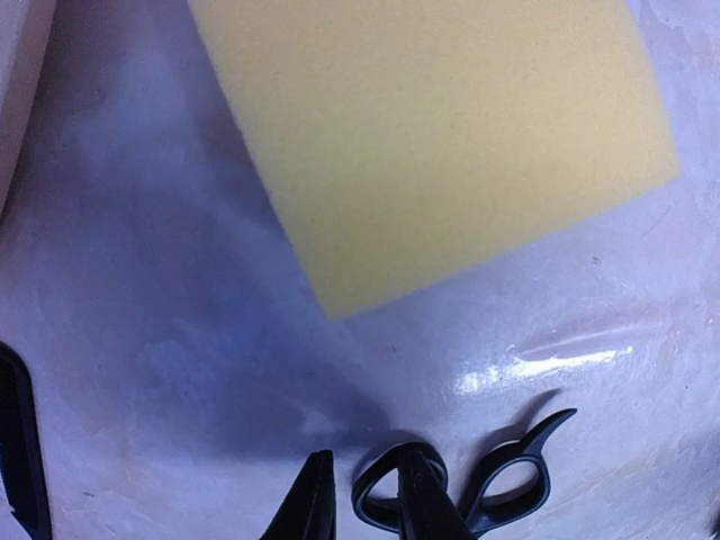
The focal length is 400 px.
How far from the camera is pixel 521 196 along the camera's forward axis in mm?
87

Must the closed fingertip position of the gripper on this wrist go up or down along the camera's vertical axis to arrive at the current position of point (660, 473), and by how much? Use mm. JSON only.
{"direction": "down", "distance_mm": 29}

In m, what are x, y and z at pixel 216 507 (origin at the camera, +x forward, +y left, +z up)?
(0.108, 0.047, -0.078)

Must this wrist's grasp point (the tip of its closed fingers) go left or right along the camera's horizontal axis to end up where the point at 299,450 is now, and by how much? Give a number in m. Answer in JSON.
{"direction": "left", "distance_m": 0.018}

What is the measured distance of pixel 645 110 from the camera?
3.16 inches

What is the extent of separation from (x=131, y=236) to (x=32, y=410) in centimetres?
8.2

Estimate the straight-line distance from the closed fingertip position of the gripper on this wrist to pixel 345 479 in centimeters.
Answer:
1.5

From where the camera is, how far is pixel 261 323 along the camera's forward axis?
9.2 centimetres

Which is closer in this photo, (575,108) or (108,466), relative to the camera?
(575,108)

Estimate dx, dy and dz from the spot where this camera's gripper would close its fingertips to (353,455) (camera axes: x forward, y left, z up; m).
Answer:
(0.008, 0.003, 0.000)

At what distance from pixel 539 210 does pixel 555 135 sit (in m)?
0.019

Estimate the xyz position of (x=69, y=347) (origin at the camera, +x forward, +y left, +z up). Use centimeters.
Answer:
(9.4, 8.6, -2.2)

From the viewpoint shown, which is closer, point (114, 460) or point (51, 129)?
point (51, 129)

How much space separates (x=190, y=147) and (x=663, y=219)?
0.403 feet

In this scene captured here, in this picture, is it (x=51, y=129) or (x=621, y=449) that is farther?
(x=621, y=449)

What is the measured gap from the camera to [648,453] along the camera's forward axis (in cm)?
10.8

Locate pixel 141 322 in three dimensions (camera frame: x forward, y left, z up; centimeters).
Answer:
(9.2, 5.7, -1.3)

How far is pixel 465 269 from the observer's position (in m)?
0.090

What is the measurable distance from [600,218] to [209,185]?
9.4cm

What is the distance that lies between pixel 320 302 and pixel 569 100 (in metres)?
0.078

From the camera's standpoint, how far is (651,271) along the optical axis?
0.297ft

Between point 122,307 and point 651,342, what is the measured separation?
150 mm

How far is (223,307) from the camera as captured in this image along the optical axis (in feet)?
0.299

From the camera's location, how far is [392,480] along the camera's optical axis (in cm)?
10.5

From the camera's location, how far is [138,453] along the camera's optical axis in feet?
0.338
